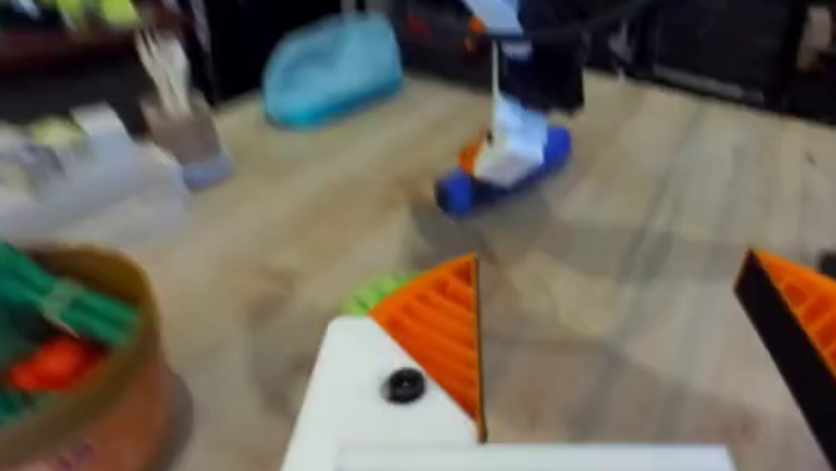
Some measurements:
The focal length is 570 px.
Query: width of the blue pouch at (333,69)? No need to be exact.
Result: 109 mm
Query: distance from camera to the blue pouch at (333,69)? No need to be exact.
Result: 720 mm
